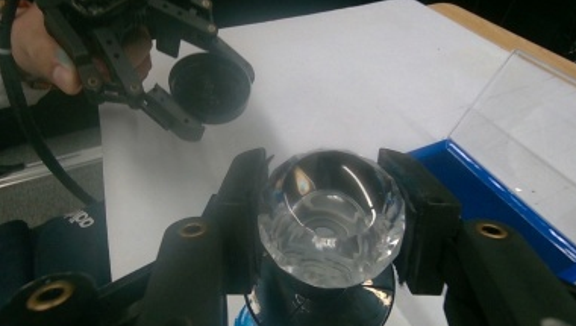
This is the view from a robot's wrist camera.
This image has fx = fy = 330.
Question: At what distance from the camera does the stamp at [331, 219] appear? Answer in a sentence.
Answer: The stamp at [331, 219] lies at roughly 7.8 cm from the camera.

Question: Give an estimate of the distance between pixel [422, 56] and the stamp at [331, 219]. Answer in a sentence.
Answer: In the real scene, pixel [422, 56] and the stamp at [331, 219] are separated by 40.0 cm, point to point.

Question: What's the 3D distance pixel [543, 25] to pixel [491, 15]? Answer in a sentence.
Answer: Measured in 3D, the distance from pixel [543, 25] to pixel [491, 15] is 18.5 cm.

